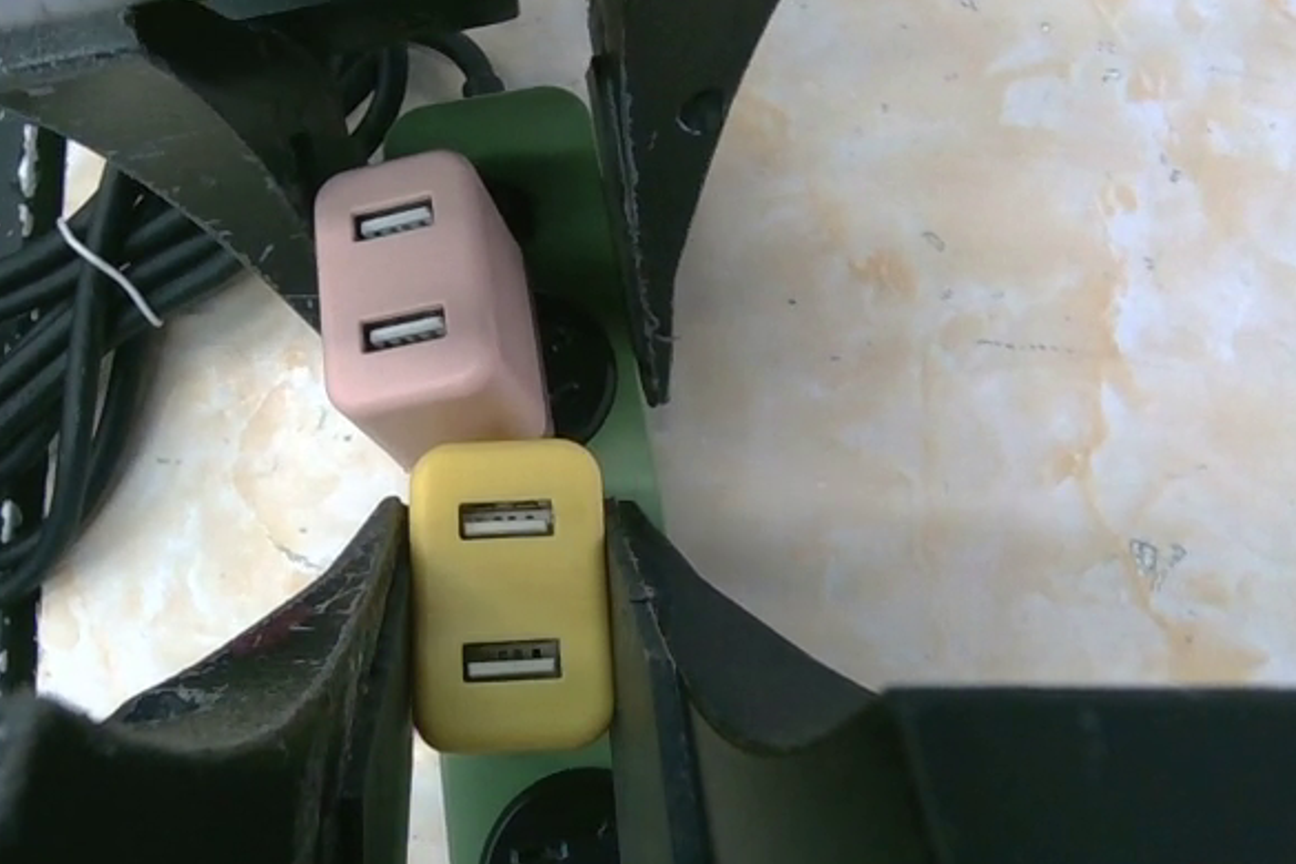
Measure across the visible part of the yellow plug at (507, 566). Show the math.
True span: about 3.9 cm
Edge pixels: (502, 441), (515, 750)
Apparent span = sqrt((515 - 502)^2 + (750 - 441)^2) = 309 px
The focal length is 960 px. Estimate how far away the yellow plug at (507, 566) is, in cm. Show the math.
Depth = focal length * true span / apparent span = 960 * 3.9 / 309 = 12.1 cm
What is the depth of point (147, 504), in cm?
23.9
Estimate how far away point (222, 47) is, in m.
0.126
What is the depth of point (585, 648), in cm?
8.9
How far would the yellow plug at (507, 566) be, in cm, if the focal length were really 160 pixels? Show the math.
Depth = focal length * true span / apparent span = 160 * 3.9 / 309 = 2.0 cm
